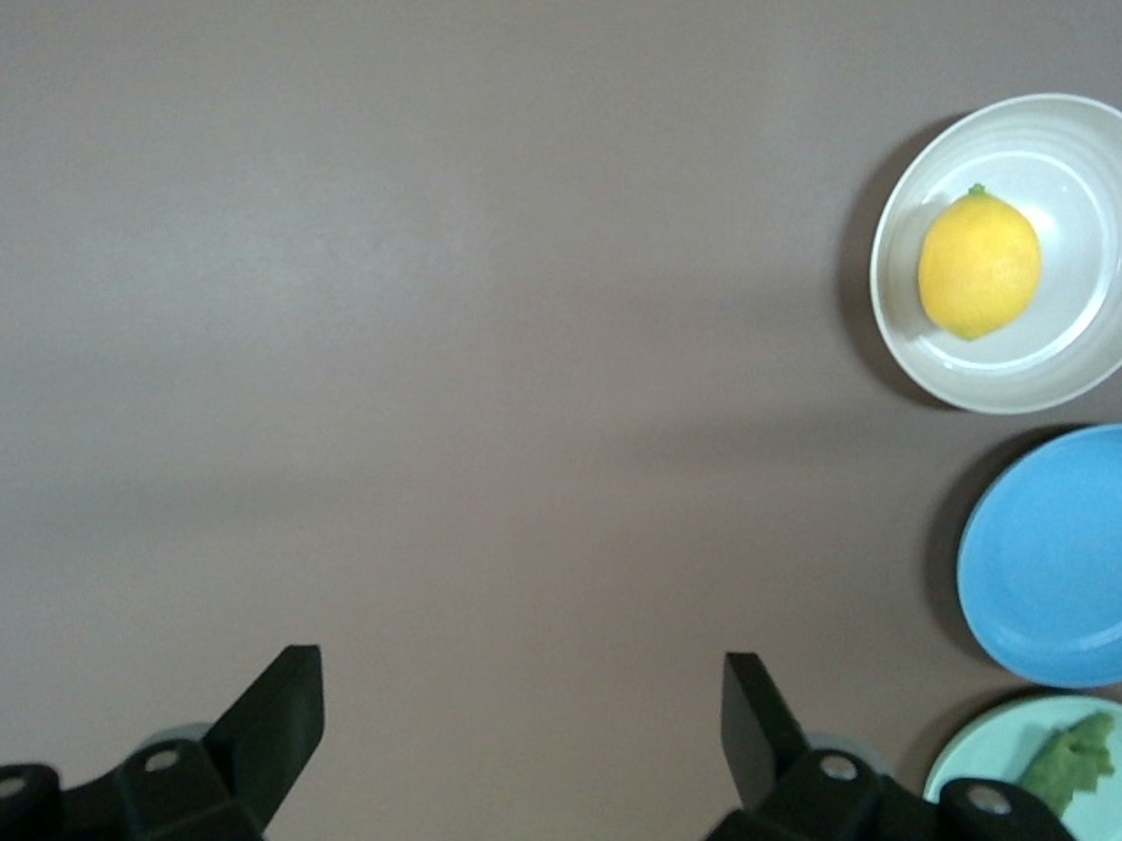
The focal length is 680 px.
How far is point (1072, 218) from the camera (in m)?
0.441
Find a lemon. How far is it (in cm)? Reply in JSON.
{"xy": [979, 258], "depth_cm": 39.3}
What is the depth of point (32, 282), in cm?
45.1
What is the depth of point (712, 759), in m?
0.534
